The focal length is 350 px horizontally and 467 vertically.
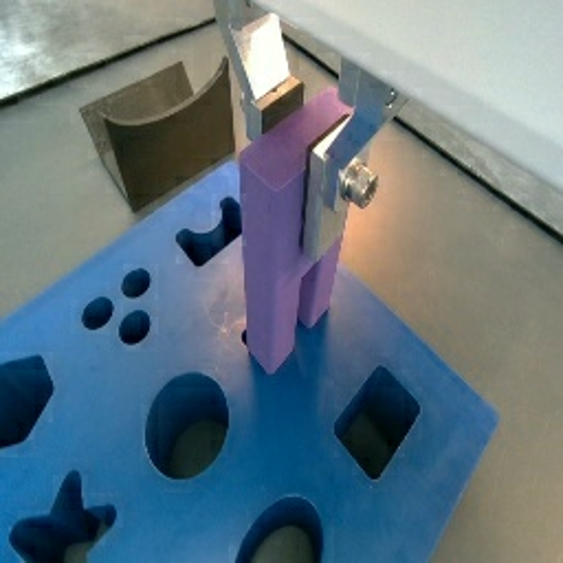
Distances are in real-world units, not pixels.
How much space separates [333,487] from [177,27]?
52.5cm

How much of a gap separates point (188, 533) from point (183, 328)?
3.27 inches

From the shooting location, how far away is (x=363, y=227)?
0.31 m

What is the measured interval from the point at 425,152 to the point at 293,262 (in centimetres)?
28.4

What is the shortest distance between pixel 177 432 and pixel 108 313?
0.234ft

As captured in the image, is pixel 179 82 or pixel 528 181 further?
pixel 179 82

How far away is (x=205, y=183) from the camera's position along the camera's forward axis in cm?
26.7

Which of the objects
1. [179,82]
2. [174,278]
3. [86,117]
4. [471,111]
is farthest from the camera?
[179,82]

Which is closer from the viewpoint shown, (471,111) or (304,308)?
(471,111)

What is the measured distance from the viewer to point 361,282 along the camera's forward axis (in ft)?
0.72

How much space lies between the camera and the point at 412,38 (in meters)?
0.07

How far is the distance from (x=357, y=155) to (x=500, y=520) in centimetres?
19.4

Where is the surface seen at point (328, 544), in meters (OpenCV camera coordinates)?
(0.024, 0.086, 0.150)

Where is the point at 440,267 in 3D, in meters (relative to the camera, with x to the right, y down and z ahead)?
(0.142, -0.011, 0.293)

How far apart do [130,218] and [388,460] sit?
0.866 feet

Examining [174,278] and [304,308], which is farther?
[174,278]

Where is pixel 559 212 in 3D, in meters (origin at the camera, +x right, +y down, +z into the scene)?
(0.258, -0.049, 0.309)

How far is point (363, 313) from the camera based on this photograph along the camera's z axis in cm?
20.9

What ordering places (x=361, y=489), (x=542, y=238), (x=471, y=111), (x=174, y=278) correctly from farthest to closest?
1. (x=542, y=238)
2. (x=174, y=278)
3. (x=361, y=489)
4. (x=471, y=111)

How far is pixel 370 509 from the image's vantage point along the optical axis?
0.16 metres

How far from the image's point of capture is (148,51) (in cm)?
47.6

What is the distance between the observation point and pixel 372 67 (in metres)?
0.07

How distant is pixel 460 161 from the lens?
0.35 m
